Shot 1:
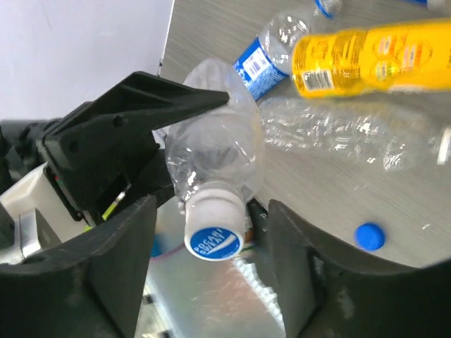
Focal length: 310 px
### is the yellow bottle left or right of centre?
right

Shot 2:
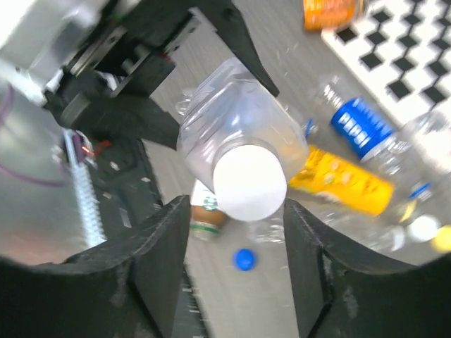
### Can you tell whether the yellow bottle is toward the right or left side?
right

